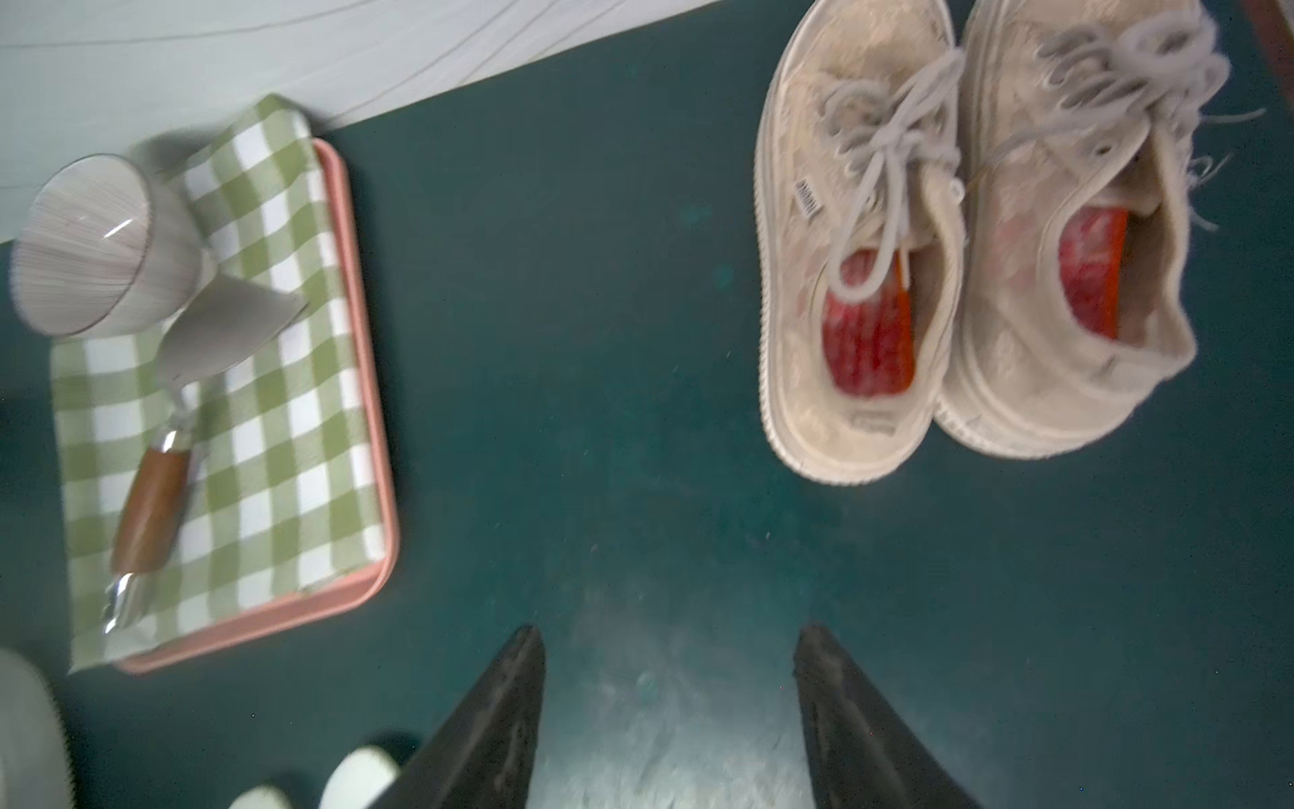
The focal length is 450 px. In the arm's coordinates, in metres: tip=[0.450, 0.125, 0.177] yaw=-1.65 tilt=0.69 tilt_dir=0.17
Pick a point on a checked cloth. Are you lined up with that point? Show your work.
Checked cloth: pixel (280, 447)
Going straight down, the gripper lands at: (714, 559)
Offset right in the image ~ -0.288 m
Offset up in the image ~ 0.058 m
Image right, in the arm's axes = (cos(yaw), sin(yaw)) = (cos(-1.65), sin(-1.65)) = (-0.079, -0.997)
Image up, in the arm's axes = (-sin(yaw), cos(yaw)) = (0.997, -0.079)
Move = offset right * image right + offset up * image up = -0.288 * (-0.079, -0.997) + 0.058 * (0.997, -0.079) = (0.081, 0.283) m
Goal = tip + move = (0.450, 0.125) + (0.081, 0.283) = (0.531, 0.408) m
Length of the move = sqrt(0.081**2 + 0.283**2) = 0.294 m
Lined up (within 0.02 m)? 0.294 >= 0.02, so no
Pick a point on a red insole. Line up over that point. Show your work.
Red insole: pixel (867, 336)
Going straight down, the gripper lands at: (714, 559)
Offset right in the image ~ 0.069 m
Offset up in the image ~ 0.092 m
Image right, in the arm's axes = (cos(yaw), sin(yaw)) = (cos(-1.65), sin(-1.65)) = (-0.079, -0.997)
Image up, in the arm's axes = (-sin(yaw), cos(yaw)) = (0.997, -0.079)
Move = offset right * image right + offset up * image up = 0.069 * (-0.079, -0.997) + 0.092 * (0.997, -0.079) = (0.086, -0.076) m
Goal = tip + move = (0.450, 0.125) + (0.086, -0.076) = (0.536, 0.049) m
Length of the move = sqrt(0.086**2 + (-0.076)**2) = 0.115 m
Lined up before moving (within 0.02 m)? 0.115 >= 0.02, so no
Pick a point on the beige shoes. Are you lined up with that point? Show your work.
Beige shoes: pixel (860, 280)
Going straight down, the gripper lands at: (714, 559)
Offset right in the image ~ 0.066 m
Offset up in the image ~ 0.112 m
Image right, in the arm's axes = (cos(yaw), sin(yaw)) = (cos(-1.65), sin(-1.65)) = (-0.079, -0.997)
Image up, in the arm's axes = (-sin(yaw), cos(yaw)) = (0.997, -0.079)
Move = offset right * image right + offset up * image up = 0.066 * (-0.079, -0.997) + 0.112 * (0.997, -0.079) = (0.106, -0.075) m
Goal = tip + move = (0.450, 0.125) + (0.106, -0.075) = (0.556, 0.050) m
Length of the move = sqrt(0.106**2 + (-0.075)**2) = 0.130 m
Lined up (within 0.02 m)? 0.130 >= 0.02, so no
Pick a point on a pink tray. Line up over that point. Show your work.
Pink tray: pixel (387, 524)
Going straight down, the gripper lands at: (714, 559)
Offset right in the image ~ -0.197 m
Offset up in the image ~ 0.013 m
Image right, in the arm's axes = (cos(yaw), sin(yaw)) = (cos(-1.65), sin(-1.65)) = (-0.079, -0.997)
Image up, in the arm's axes = (-sin(yaw), cos(yaw)) = (0.997, -0.079)
Move = offset right * image right + offset up * image up = -0.197 * (-0.079, -0.997) + 0.013 * (0.997, -0.079) = (0.029, 0.195) m
Goal = tip + move = (0.450, 0.125) + (0.029, 0.195) = (0.479, 0.320) m
Length of the move = sqrt(0.029**2 + 0.195**2) = 0.197 m
Lined up before moving (within 0.02 m)? 0.197 >= 0.02, so no
